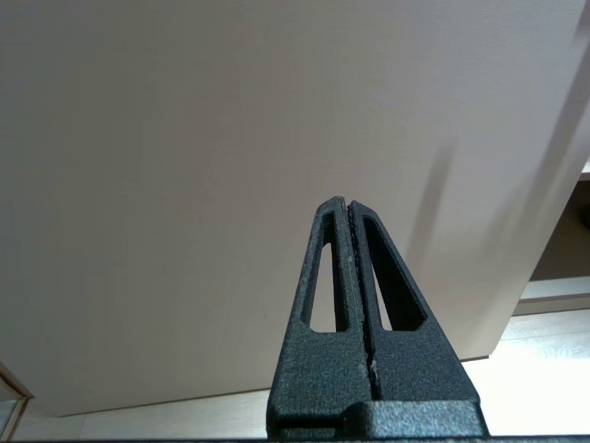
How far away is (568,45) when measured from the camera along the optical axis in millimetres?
449

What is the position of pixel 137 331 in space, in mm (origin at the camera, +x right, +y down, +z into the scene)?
(-261, 183, 666)

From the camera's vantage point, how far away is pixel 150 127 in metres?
0.45

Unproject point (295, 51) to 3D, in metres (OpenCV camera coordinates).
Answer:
(0.000, -0.176, 0.417)

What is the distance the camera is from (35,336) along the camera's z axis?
25.40 inches

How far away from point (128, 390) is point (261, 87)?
645mm

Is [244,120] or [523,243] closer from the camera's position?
[244,120]

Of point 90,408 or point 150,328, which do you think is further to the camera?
point 90,408

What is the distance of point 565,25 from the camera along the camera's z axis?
0.43 m

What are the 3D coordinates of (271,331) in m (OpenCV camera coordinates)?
(-0.042, 0.196, 0.709)

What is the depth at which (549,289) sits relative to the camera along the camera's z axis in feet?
3.15

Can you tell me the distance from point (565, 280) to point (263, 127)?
919 mm

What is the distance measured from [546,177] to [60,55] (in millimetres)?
629

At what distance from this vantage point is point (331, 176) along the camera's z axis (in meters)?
0.52

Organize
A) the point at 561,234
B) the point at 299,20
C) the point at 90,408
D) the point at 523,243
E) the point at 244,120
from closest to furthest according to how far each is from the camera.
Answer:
the point at 299,20
the point at 244,120
the point at 523,243
the point at 90,408
the point at 561,234

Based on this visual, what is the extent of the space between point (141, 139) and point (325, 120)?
0.691 ft

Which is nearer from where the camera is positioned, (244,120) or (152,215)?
(244,120)

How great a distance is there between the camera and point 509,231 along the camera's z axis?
0.63 metres

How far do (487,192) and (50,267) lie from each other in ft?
2.06

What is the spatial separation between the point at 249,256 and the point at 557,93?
461mm

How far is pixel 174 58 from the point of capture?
1.337ft

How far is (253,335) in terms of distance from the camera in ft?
2.33

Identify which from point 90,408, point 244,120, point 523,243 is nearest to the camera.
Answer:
point 244,120
